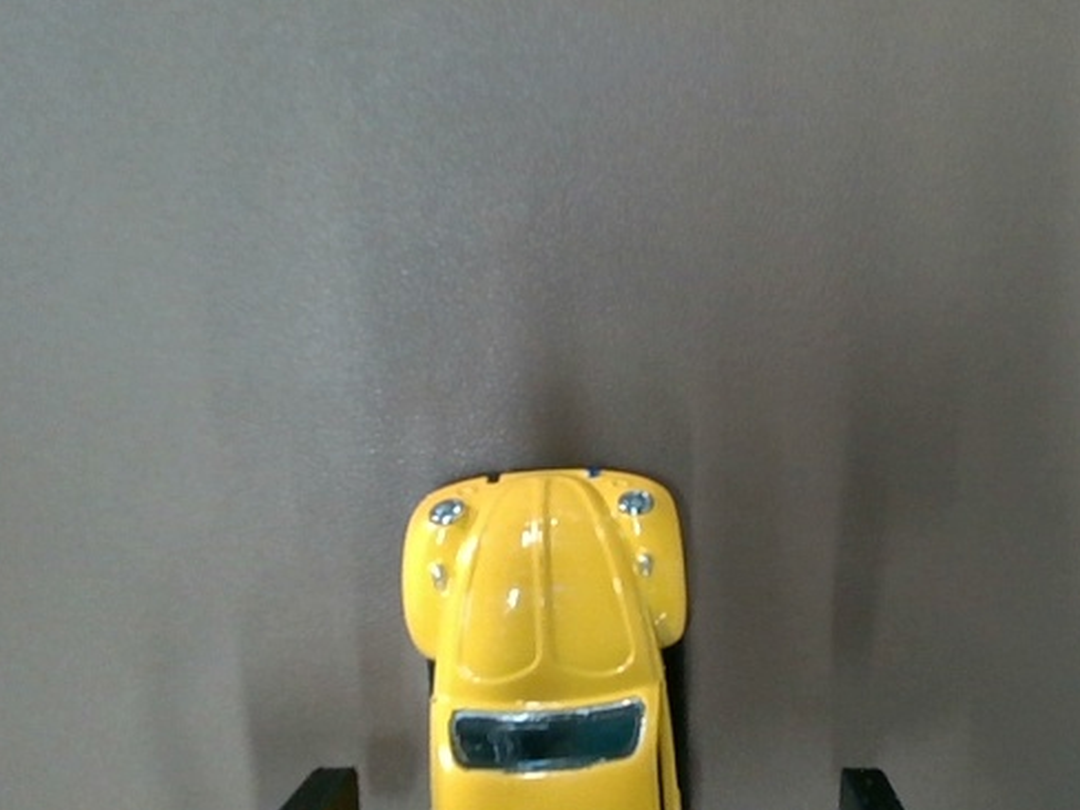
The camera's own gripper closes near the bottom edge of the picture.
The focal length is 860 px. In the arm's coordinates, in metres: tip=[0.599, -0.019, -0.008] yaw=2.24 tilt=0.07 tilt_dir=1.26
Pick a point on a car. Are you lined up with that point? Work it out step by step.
Car: pixel (549, 720)
Spot straight below the gripper: (601, 787)
Offset right in the image ≈ -0.007 m
Offset up in the image ≈ 0.027 m
Image right, in the arm's axes = (cos(yaw), sin(yaw)) = (cos(2.24), sin(2.24)) = (-0.620, 0.784)
Image up, in the arm's axes = (-sin(yaw), cos(yaw)) = (-0.784, -0.620)
Move = offset right * image right + offset up * image up = -0.007 * (-0.620, 0.784) + 0.027 * (-0.784, -0.620) = (-0.017, -0.022) m
Goal = tip + move = (0.599, -0.019) + (-0.017, -0.022) = (0.582, -0.041) m
Length of the move = sqrt((-0.017)^2 + (-0.022)^2) = 0.028 m
Lined up (within 0.02 m)? 0.028 >= 0.02, so no
